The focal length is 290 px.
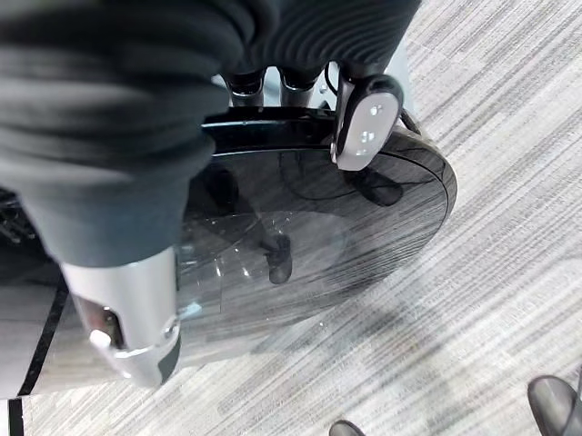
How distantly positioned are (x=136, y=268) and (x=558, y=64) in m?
0.760

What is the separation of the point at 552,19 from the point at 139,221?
813 millimetres

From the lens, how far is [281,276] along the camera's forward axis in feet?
0.837

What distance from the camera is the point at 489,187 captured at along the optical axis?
528mm

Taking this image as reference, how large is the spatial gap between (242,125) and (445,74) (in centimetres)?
63.9

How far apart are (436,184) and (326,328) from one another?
0.481 meters

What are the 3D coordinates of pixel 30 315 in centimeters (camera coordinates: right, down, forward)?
(-16.0, 5.5, 18.6)

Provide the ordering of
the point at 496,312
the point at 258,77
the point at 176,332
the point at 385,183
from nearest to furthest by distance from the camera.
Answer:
the point at 176,332 < the point at 258,77 < the point at 385,183 < the point at 496,312

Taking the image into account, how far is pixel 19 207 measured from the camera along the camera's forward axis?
13.4 cm

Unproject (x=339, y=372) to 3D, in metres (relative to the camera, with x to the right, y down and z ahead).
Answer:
(0.129, 0.293, 0.593)

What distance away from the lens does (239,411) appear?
0.656m

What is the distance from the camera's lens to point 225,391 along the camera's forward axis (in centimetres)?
68.0

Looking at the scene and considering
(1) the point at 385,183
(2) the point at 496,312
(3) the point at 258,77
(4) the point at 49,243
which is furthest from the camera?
(2) the point at 496,312

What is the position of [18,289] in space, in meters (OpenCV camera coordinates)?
(-0.147, 0.033, 0.163)

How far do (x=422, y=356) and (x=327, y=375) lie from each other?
189 mm

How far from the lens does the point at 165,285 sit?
7.8cm

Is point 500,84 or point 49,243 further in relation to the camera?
point 500,84

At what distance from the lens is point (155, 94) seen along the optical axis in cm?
4.9

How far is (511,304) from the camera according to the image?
50.2 cm

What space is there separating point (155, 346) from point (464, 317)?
1.955 feet

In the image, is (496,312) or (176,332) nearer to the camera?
(176,332)

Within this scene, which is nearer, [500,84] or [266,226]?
[266,226]

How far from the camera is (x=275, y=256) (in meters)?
0.229
